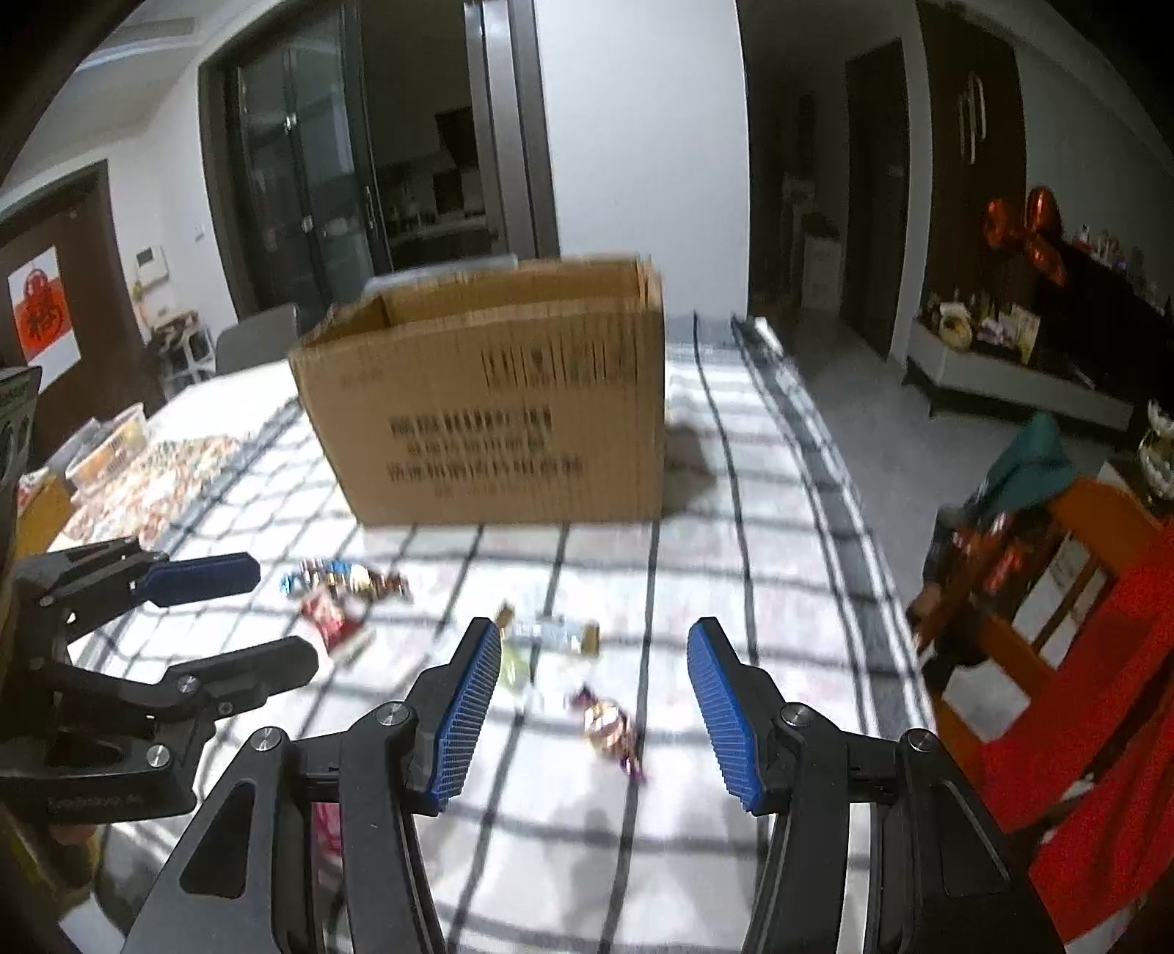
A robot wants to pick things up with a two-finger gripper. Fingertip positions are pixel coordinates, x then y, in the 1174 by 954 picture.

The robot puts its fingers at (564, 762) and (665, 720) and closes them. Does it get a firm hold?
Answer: Yes

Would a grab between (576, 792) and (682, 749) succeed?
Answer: No

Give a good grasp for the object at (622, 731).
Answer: [[575, 757], [647, 711]]

